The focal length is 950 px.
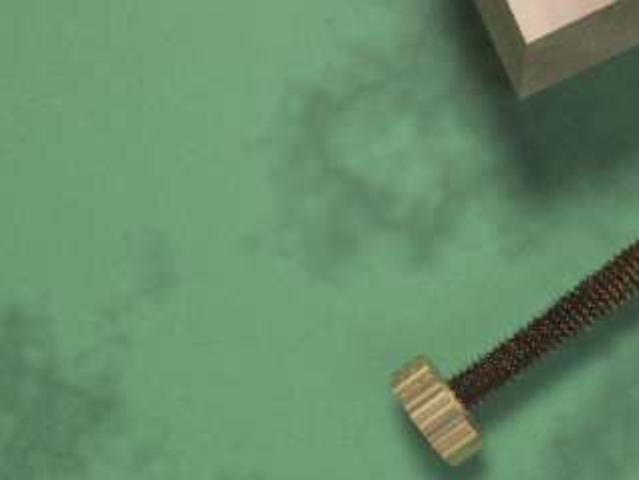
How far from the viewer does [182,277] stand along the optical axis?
0.182 metres

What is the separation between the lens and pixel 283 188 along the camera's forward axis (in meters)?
0.179

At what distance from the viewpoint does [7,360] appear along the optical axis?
187 millimetres

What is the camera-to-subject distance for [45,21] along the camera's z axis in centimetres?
19.0

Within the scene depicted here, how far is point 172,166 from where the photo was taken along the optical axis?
0.183m

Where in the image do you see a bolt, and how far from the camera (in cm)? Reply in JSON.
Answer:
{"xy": [581, 305], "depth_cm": 15.6}

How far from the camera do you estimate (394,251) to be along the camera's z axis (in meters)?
0.175
